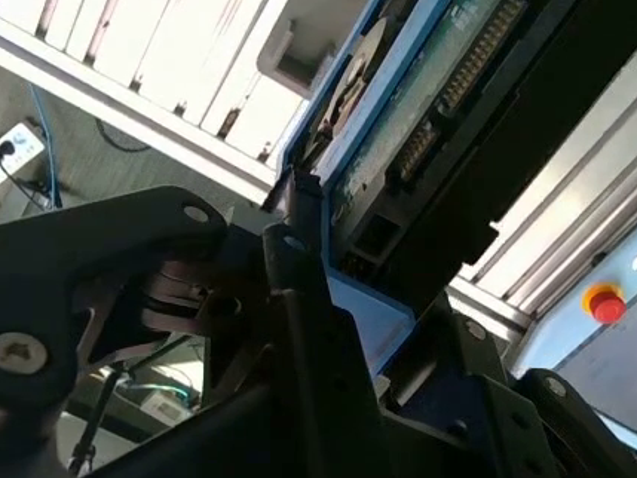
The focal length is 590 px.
What's the distance to the surface at (432, 444) from the camera position?
Options: 6 centimeters | 9 centimeters
9 centimeters
What's the distance to the surface at (343, 18) from the camera position?
Options: 64 centimeters | 91 centimeters | 45 centimeters
45 centimeters
What's the distance to the surface at (521, 6) from the camera position?
Options: 18 centimeters | 11 centimeters
11 centimeters
What's the distance to the surface at (489, 211) from the camera position?
Options: 6 centimeters | 12 centimeters
12 centimeters
What's the distance to the surface at (550, 192) from the camera position?
Options: 34 centimeters | 54 centimeters
54 centimeters
What's the distance to the surface at (183, 85) from the camera position?
Options: 30 centimeters | 49 centimeters
49 centimeters
If you measured straight from the surface at (489, 211) to the surface at (324, 211) with a ruler, what would you get?
Options: 7 centimeters | 4 centimeters | 13 centimeters
4 centimeters
Roughly how far is the surface at (343, 18) from the surface at (550, 192) in the actual scene?
Options: 12 centimeters | 51 centimeters | 106 centimeters | 24 centimeters
24 centimeters
